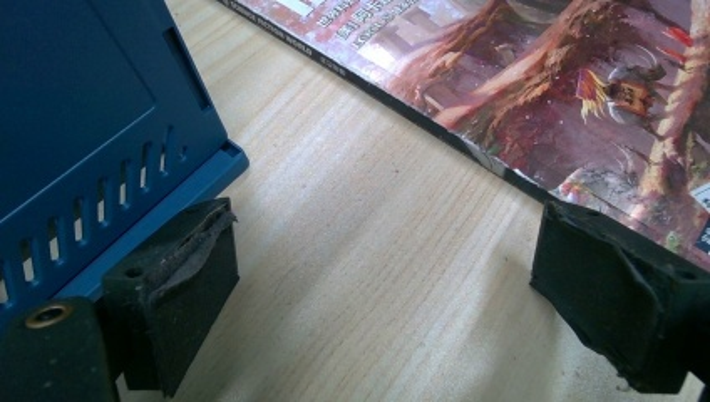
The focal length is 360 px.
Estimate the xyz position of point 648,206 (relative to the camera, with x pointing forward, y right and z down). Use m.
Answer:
(0.110, 0.090, 0.002)

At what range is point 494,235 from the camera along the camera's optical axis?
0.355ft

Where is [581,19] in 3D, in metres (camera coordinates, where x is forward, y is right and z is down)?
(0.150, 0.094, -0.076)

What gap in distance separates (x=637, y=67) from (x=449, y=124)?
0.080 m

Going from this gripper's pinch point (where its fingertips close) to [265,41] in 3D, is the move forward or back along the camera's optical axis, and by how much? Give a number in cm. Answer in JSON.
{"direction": "forward", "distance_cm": 3.1}

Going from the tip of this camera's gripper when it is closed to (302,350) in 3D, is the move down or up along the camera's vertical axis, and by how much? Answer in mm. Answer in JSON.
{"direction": "down", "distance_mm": 31}

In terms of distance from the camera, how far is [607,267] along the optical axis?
0.068 meters

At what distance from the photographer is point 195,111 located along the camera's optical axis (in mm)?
103

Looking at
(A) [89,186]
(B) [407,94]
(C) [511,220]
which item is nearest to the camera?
(A) [89,186]

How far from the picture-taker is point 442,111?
127 millimetres

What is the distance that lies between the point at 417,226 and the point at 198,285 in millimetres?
62

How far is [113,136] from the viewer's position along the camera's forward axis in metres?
0.089

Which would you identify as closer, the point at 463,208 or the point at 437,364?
the point at 437,364

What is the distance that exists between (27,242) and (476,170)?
4.91 inches

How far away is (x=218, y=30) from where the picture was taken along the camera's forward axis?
0.482 ft

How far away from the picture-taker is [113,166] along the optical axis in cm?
9.3

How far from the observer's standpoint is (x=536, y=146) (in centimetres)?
12.1

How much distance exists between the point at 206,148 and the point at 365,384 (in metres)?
0.082

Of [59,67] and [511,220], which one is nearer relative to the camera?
[59,67]

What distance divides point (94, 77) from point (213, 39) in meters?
0.077

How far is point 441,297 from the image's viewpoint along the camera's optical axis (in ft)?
0.324

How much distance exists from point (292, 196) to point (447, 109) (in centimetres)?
6.2

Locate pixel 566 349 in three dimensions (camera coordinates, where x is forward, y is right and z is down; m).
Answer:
(0.094, 0.055, 0.039)

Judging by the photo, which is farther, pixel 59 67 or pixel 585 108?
pixel 585 108

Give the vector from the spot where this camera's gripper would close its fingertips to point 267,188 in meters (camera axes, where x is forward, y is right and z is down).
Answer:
(0.000, -0.037, -0.011)

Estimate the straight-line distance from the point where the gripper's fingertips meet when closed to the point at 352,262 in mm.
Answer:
18

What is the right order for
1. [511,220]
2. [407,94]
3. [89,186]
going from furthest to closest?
1. [407,94]
2. [511,220]
3. [89,186]
